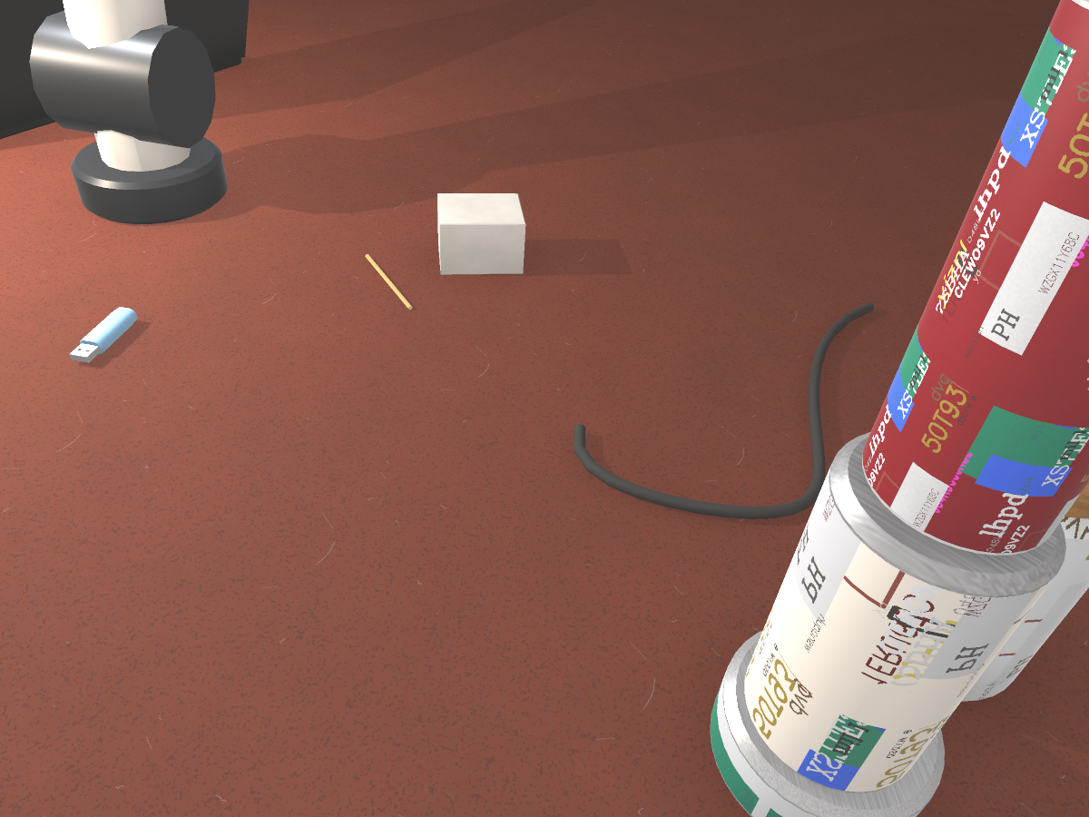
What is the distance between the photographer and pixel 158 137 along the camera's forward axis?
601 mm

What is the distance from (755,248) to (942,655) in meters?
0.49

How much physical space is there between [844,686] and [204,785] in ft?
0.79

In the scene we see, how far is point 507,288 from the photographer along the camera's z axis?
599 millimetres

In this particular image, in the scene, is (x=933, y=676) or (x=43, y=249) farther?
(x=43, y=249)

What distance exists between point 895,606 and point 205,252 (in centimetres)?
55.0

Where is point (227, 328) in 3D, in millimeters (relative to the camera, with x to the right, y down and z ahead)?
(-212, -54, 538)

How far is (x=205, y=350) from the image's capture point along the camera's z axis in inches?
20.36

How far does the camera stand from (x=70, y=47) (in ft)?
1.89

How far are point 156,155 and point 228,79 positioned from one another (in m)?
0.32

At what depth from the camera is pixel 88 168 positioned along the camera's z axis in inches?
24.64

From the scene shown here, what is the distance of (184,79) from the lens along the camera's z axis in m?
0.61

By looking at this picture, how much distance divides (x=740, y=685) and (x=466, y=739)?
114mm

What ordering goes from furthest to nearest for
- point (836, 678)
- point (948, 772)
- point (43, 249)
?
1. point (43, 249)
2. point (948, 772)
3. point (836, 678)

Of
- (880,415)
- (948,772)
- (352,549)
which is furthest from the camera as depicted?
(352,549)

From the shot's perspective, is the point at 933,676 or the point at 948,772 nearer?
the point at 933,676

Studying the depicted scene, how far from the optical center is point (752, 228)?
2.298 ft

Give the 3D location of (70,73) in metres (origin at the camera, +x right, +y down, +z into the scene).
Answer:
(-0.340, -0.239, 0.577)

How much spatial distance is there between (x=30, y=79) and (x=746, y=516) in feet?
2.40

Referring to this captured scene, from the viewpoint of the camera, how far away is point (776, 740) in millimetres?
290

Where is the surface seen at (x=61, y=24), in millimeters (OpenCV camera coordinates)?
(-349, -278, 582)

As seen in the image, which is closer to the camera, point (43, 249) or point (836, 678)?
point (836, 678)

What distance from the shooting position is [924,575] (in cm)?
21.5
